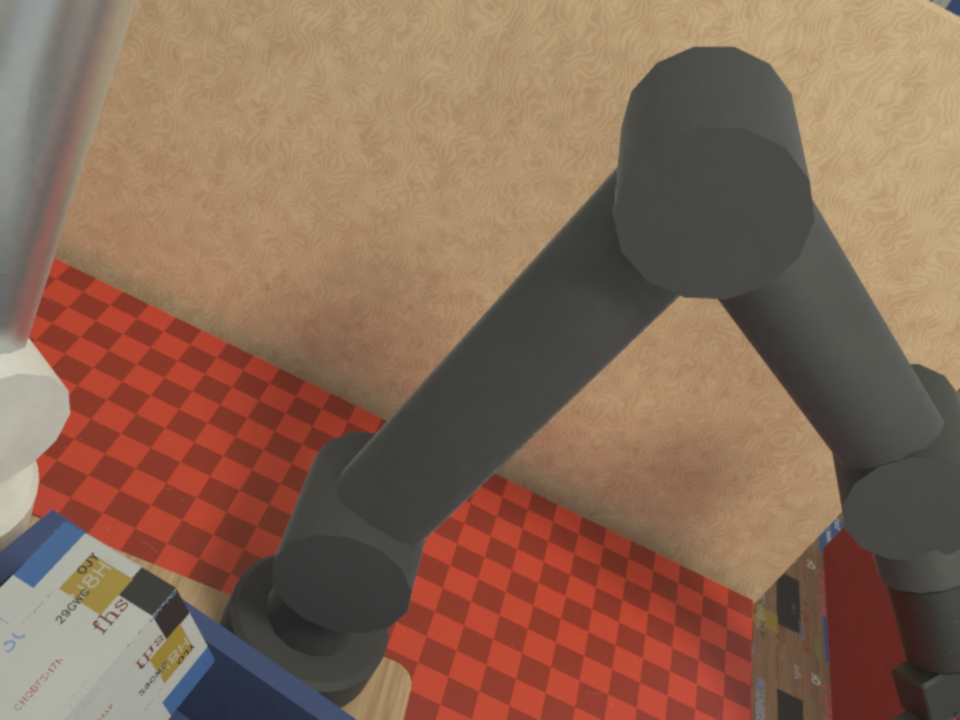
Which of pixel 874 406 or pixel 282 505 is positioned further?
pixel 282 505

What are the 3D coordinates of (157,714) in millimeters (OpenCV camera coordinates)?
(-146, 160, 496)

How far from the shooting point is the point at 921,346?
77.4 centimetres

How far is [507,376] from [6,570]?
288 mm

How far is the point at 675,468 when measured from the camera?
0.882 m

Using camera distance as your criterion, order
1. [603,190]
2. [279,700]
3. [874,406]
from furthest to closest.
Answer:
1. [279,700]
2. [874,406]
3. [603,190]

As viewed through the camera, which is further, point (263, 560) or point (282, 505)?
point (282, 505)

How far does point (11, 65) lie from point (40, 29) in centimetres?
2.2

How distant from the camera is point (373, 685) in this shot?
2.325ft

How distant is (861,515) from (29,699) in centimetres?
43.2

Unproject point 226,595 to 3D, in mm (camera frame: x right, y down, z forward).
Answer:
(-165, 153, 712)

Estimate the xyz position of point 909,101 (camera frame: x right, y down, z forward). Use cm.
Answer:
(26.7, -16.1, 68.2)

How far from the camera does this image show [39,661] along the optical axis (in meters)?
0.450

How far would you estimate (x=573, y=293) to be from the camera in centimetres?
48.7

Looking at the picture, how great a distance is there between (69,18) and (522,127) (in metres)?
0.353

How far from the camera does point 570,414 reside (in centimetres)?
87.4

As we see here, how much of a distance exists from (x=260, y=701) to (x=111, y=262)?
0.429 m

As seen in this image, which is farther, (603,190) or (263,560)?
(263,560)

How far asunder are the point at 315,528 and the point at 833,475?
450 mm

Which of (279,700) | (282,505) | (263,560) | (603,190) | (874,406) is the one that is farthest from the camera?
(282,505)

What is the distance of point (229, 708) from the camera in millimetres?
617

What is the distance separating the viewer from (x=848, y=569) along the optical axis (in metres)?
2.437

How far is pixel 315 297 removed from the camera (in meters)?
0.863
